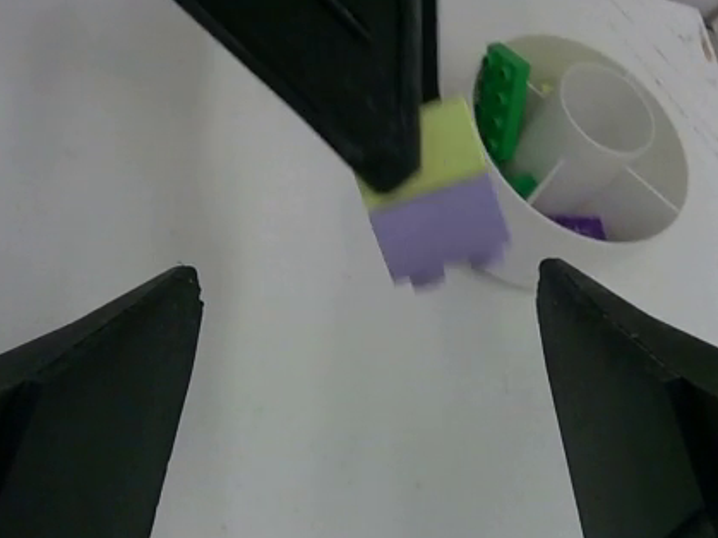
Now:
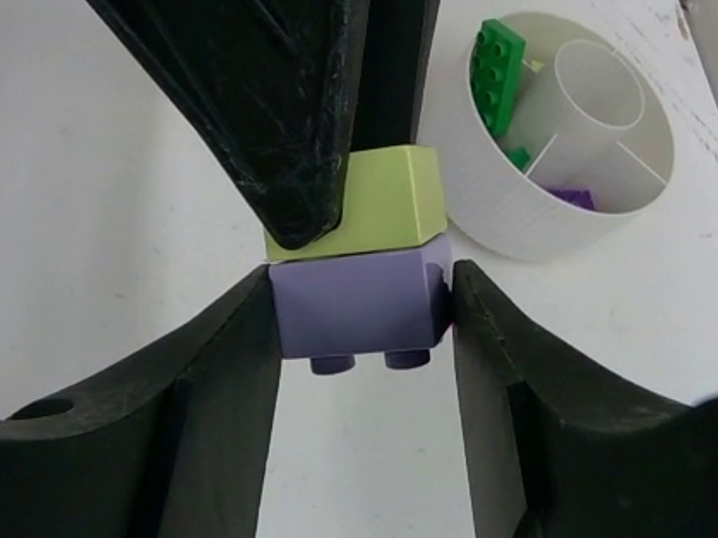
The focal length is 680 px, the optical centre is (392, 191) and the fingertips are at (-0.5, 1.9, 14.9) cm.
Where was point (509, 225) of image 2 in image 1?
[514, 254]
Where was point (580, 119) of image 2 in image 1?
[585, 144]
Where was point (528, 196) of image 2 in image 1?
[533, 224]
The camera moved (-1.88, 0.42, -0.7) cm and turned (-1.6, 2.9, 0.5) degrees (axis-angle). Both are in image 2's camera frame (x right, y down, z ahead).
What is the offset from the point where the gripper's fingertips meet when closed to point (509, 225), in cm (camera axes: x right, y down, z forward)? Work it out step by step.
In image 1: (514, 254)
Lens distortion: small
Without the rotation = (514, 254) rotated by (1.6, -2.9, -0.5) degrees = (479, 234)
Parallax in x = 479 − 509 = -30 px
Pixels from centre = 479 − 392 = 87 px
Depth = (focal length × move right − pixels from centre × move ahead) / parallax = (680 × (-1.88) − 87 × (-0.7)) / (-30) = (-1278.4 − (-60.9)) / (-30) = -1217.5 / (-30) = 40.6 cm
Right of the camera = (x − centre x) × depth / focal length = (509 − 392) × 40.6 / 680 = 7.0 cm
Down from the camera = (y − centre y) × depth / focal length = (225 − 191) × 40.6 / 680 = 2.0 cm
Offset = (right, down, depth) − fingertips = (7.0, 2.0, 40.6) − (-0.5, 1.9, 14.9) = (7.5, 0.1, 25.7) cm
Between the fingers? no
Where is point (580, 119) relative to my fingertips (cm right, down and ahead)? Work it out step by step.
In image 1: (585, 144)
Lens distortion: small
Without the rotation = (585, 144) rotated by (1.6, -2.9, -0.5) degrees = (548, 124)
Parallax in x = 548 − 580 = -32 px
Pixels from centre = 548 − 392 = 156 px
Depth = (focal length × move right − pixels from centre × move ahead) / parallax = (680 × (-1.88) − 156 × (-0.7)) / (-32) = (-1278.4 − (-109.2)) / (-32) = -1169.2 / (-32) = 36.5 cm
Right of the camera = (x − centre x) × depth / focal length = (580 − 392) × 36.5 / 680 = 10.1 cm
Down from the camera = (y − centre y) × depth / focal length = (119 − 191) × 36.5 / 680 = -3.9 cm
Offset = (right, down, depth) − fingertips = (10.1, -3.9, 36.5) − (-0.5, 1.9, 14.9) = (10.6, -5.8, 21.6) cm
Between the fingers? no
